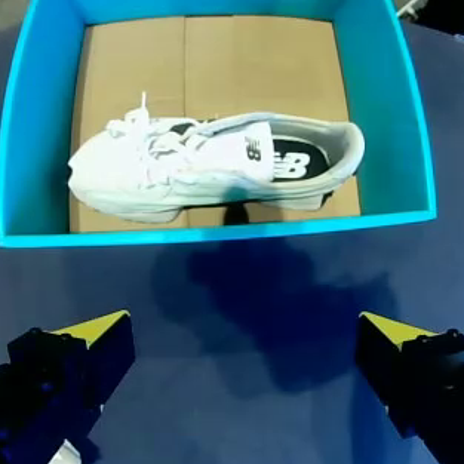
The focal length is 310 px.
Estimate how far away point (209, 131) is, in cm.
26.0
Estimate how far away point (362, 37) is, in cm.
32.3
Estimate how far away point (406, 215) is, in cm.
23.4
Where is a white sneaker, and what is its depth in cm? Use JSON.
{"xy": [144, 169], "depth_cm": 26.0}
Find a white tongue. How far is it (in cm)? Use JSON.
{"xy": [243, 151], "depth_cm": 25.6}
